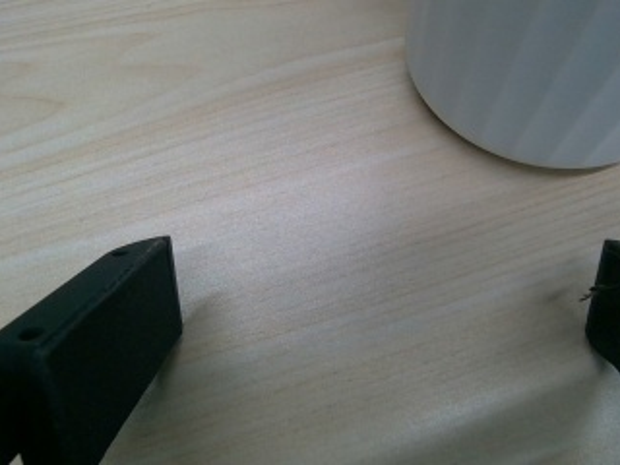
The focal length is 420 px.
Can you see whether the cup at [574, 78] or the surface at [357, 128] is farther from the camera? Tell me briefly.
The surface at [357, 128] is further.

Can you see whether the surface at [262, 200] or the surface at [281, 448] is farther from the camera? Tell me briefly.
The surface at [262, 200] is further.

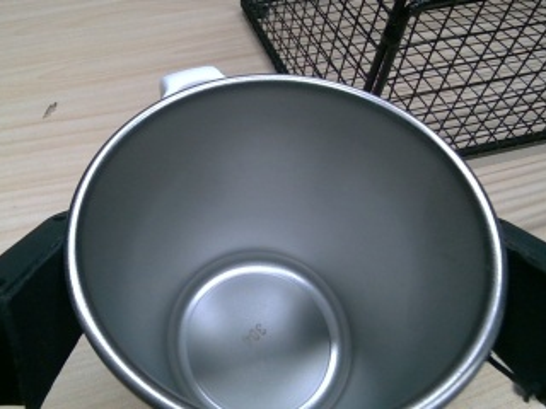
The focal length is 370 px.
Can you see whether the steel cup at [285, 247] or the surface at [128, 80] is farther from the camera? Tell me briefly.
The surface at [128, 80] is further.

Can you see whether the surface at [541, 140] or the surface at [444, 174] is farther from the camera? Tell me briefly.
The surface at [541, 140] is further.

